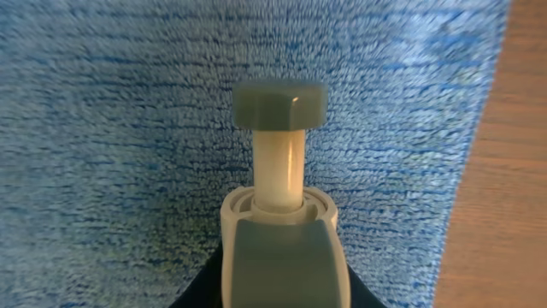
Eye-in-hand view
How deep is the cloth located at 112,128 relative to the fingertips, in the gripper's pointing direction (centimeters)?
Around 1.9 centimeters to go.

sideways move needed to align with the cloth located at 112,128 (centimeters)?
5.8 centimeters left, roughly.

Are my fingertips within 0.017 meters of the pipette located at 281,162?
No.

